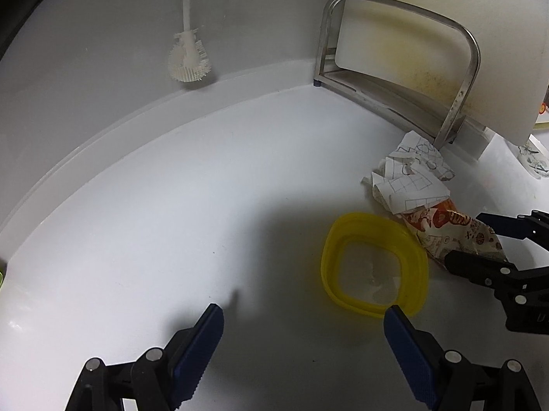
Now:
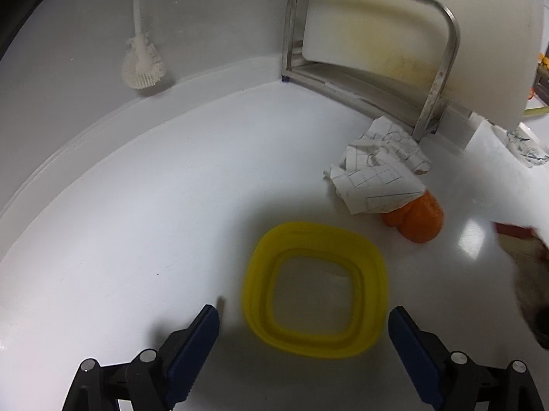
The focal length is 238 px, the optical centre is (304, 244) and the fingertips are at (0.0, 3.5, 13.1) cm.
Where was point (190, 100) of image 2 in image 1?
[231, 97]
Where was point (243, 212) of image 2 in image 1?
[276, 211]
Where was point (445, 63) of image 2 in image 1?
[467, 83]
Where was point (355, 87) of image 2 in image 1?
[383, 97]
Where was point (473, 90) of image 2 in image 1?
[489, 108]
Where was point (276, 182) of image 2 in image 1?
[314, 184]
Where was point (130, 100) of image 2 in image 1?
[173, 92]
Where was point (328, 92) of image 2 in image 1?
[358, 99]
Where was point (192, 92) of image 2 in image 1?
[233, 89]
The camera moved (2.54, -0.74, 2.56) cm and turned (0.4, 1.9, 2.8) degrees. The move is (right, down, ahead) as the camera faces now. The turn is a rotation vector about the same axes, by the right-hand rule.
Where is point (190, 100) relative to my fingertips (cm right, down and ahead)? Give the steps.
Same point in image 1: (231, 97)
Lens distortion: too large to triangulate
Depth by eye ≈ 22.0 cm
Right of the camera ≈ -13.5 cm
Down from the camera ≈ -17.0 cm
Offset = (right, down, depth) - fingertips = (-13.5, -17.0, 22.0) - (0.0, 3.5, 13.1) = (-13.5, -20.5, 8.9) cm
Would the fingertips close on that exact spot? no
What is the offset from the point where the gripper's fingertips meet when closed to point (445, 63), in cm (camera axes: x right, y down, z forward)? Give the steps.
Same point in image 1: (467, 83)
Lens distortion: noticeable, but triangulation still works here
With the camera's turn undone = (467, 83) rotated by (-0.4, -1.9, -2.8) degrees = (447, 81)
Disparity in y = 81 - 63 = 18 px
Pixels from centre = 81 - 244 = -163 px
Depth = (focal length · move down - pixels from centre · move ahead) / disparity = (238 · (-0.74) - (-163) · 2.56) / 18 = (-176.12 - (-417.28)) / 18 = 241.16 / 18 = 13.4 cm
Right of the camera ≈ 12.4 cm
Down from the camera ≈ -15.9 cm
Offset = (right, down, depth) - fingertips = (12.4, -15.9, 13.4) - (0.0, 3.5, 13.1) = (12.4, -19.4, 0.3) cm
Would the fingertips close on that exact spot? no
